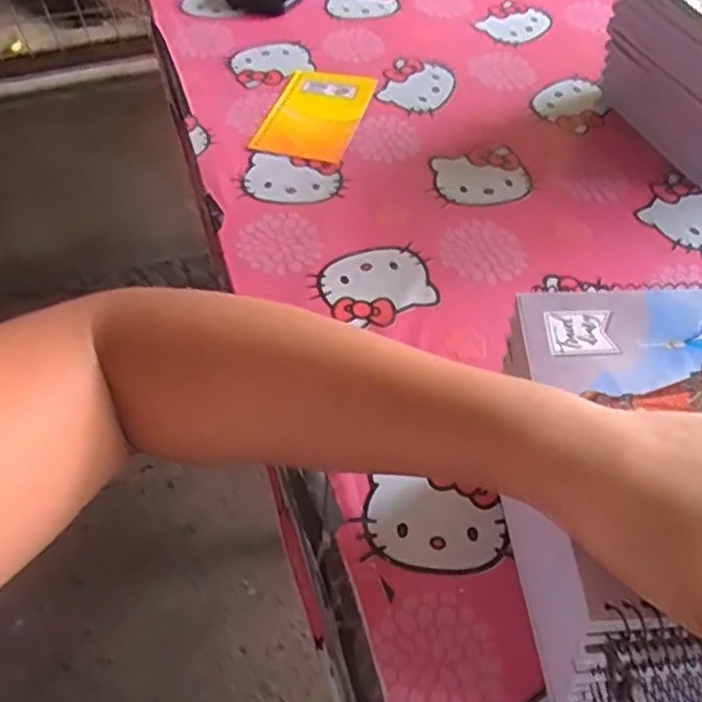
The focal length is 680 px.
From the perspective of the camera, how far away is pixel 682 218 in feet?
1.701

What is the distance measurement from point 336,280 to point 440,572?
22.7 cm

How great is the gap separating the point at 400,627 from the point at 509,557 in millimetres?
70

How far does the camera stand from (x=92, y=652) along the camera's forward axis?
1.187 metres

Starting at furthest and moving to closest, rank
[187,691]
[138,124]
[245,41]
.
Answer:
1. [138,124]
2. [187,691]
3. [245,41]

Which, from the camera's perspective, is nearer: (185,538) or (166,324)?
(166,324)

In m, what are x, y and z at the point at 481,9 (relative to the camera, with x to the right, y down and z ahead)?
(0.142, -0.367, 0.746)

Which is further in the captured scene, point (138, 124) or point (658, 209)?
point (138, 124)

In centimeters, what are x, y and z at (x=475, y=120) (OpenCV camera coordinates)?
(11.1, -20.2, 60.4)

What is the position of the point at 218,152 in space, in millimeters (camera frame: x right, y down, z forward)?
(-110, -165, 592)

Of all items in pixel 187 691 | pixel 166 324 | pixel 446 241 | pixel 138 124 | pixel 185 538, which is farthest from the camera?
pixel 138 124

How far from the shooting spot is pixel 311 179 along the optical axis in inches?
22.28

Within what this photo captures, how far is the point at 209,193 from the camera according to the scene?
1.832 feet

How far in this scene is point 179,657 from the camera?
1.183 meters

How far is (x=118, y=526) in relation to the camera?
1.285 meters

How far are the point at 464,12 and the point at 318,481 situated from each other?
58.3 centimetres

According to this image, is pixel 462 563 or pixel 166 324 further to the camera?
pixel 462 563

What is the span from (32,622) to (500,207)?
1110 millimetres

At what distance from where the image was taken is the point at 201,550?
128.3 cm

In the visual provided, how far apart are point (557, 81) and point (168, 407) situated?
53.4 cm

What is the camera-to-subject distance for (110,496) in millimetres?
1292

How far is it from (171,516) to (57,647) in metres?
0.284

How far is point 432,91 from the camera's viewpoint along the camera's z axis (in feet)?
2.121
